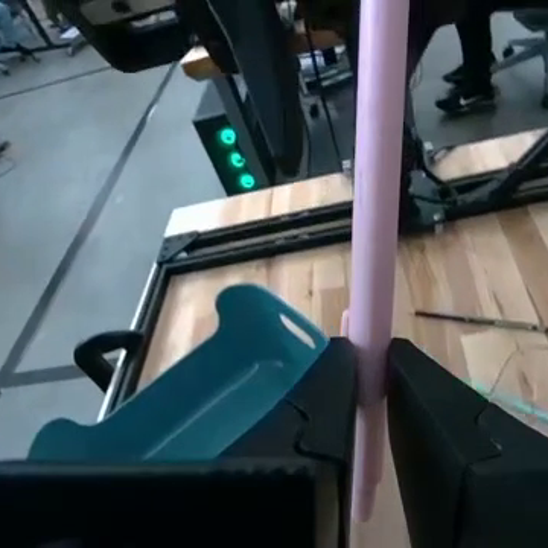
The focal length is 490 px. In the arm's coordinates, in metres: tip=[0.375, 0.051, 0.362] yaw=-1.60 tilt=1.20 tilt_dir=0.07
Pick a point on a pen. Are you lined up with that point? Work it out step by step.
Pen: pixel (376, 229)
Going straight down, the gripper lands at: (379, 364)
Error right in the image ≈ 0.007 m
Error up in the image ≈ 0.006 m
Image right, in the arm's axes = (cos(yaw), sin(yaw)) = (cos(-1.60), sin(-1.60)) = (-0.029, -1.000)
Image up, in the arm's axes = (-sin(yaw), cos(yaw)) = (1.000, -0.029)
Move = error right × image right + error up × image up = 0.007 × (-0.029, -1.000) + 0.006 × (1.000, -0.029) = (0.006, -0.007) m
New position = tip + move = (0.375, 0.051) + (0.006, -0.007) = (0.381, 0.044) m
Length of the move = √(0.006² + (-0.007)²) = 0.009 m
Lined up (within 0.02 m)? 0.009 < 0.02, so yes
